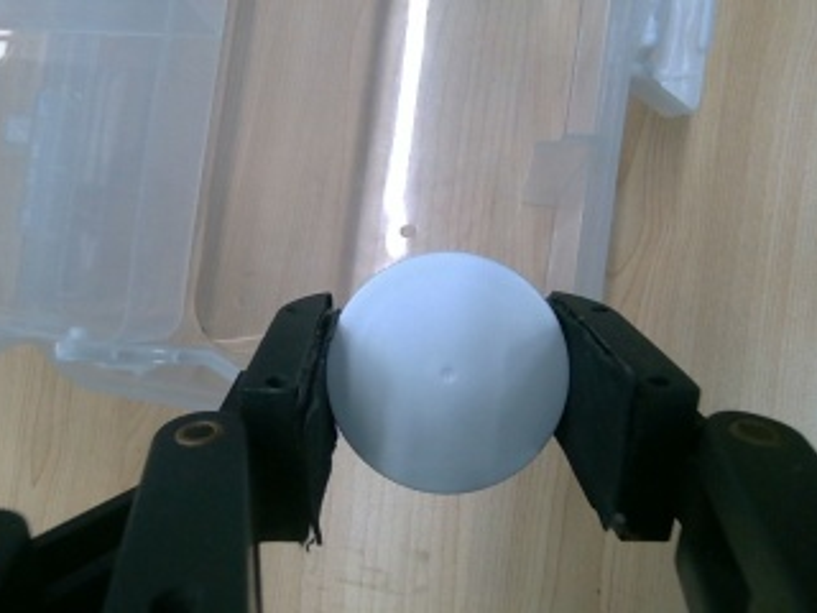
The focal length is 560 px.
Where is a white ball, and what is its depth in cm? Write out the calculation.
Position in the image: (448, 348)
Edges: (328, 372), (568, 372)
Size in pixels = 568 - 328 = 240 px
True size ≈ 3.9 cm
Distance from the camera = focal length * true size / size in pixels = 560 * 3.9 / 240 = 9.1 cm
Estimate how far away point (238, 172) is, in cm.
28.7
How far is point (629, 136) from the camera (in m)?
0.25
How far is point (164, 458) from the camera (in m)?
0.06
